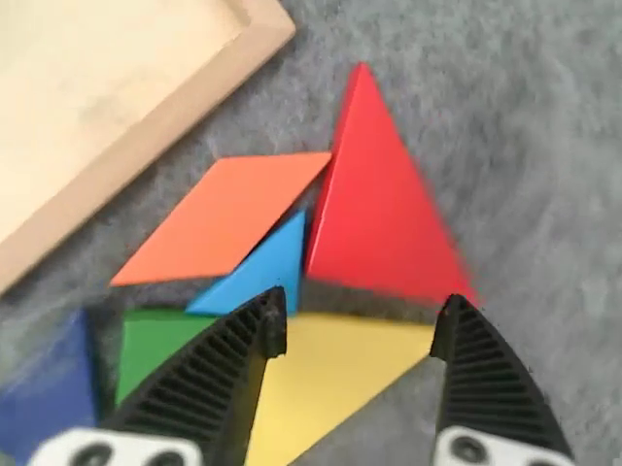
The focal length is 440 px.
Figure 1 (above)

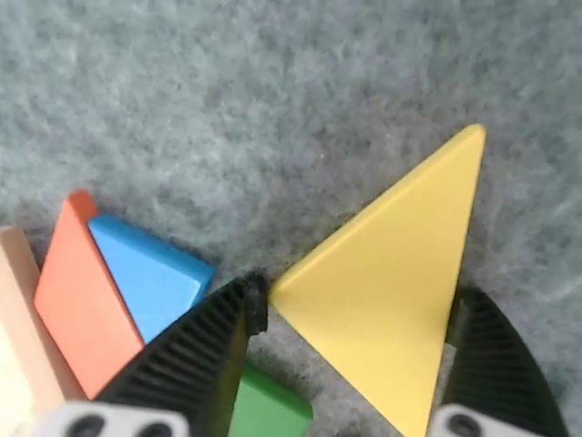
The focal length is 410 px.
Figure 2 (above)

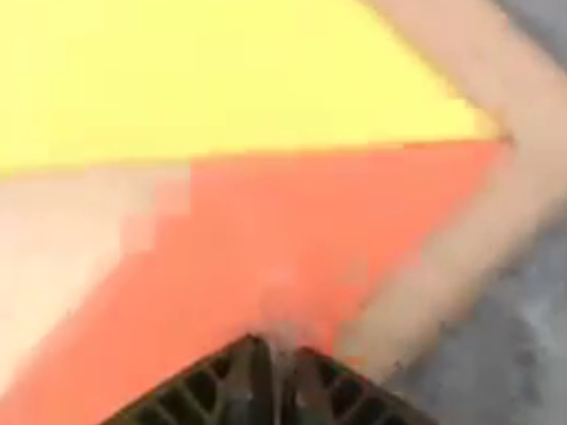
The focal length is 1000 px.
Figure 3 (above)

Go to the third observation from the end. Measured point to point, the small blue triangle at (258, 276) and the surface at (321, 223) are 2.7 centimeters apart.
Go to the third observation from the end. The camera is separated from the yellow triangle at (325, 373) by 15.2 centimeters.
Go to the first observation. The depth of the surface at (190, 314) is 13.9 centimeters.
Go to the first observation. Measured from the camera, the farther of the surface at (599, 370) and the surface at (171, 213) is the surface at (599, 370).
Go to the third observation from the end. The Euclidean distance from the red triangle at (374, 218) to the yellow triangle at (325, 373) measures 5.6 centimeters.
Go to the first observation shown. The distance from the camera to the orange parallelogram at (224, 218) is 13.6 centimeters.
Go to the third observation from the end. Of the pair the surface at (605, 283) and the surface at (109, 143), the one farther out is the surface at (605, 283).
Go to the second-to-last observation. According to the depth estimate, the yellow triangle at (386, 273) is 10.6 centimeters from the camera.
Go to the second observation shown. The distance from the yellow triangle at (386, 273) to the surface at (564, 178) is 5.1 centimeters.
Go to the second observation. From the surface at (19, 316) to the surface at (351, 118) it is 10.6 centimeters.
